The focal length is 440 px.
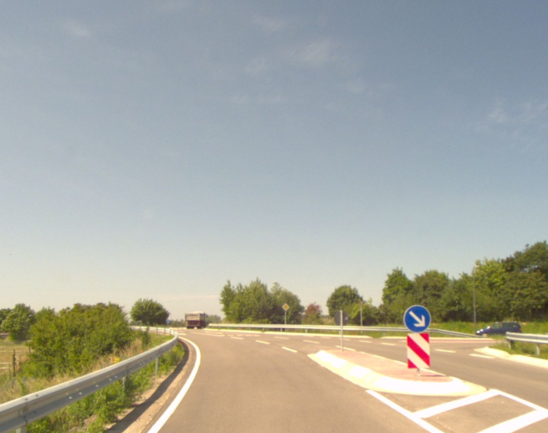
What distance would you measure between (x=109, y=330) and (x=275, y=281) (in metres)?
44.9

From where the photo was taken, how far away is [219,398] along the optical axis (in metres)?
8.44

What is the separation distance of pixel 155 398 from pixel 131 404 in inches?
64.8

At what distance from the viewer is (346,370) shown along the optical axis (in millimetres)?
11326

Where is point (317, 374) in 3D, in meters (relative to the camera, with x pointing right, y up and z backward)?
(1.18, -4.21, -11.43)

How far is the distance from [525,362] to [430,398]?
8.41 meters

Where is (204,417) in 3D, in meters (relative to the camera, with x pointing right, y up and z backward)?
(-1.18, -3.30, -6.91)

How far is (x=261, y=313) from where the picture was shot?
63871 mm

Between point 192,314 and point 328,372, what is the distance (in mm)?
66704

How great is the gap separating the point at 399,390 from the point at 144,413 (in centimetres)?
500

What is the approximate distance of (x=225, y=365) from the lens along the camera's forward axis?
47.1ft

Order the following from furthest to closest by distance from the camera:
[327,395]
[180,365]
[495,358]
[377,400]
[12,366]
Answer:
1. [12,366]
2. [495,358]
3. [180,365]
4. [327,395]
5. [377,400]

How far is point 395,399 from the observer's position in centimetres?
796

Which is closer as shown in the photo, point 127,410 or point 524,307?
point 127,410

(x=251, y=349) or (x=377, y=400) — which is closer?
(x=377, y=400)

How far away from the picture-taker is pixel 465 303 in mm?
68017

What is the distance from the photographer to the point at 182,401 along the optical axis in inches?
328

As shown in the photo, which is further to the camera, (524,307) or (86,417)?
(524,307)

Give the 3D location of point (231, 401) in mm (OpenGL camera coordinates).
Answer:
(-854, -3573, -8207)

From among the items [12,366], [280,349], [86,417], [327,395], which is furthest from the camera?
[12,366]

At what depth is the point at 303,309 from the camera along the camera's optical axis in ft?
222

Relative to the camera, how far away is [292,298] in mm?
67604

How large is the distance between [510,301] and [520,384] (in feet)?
223
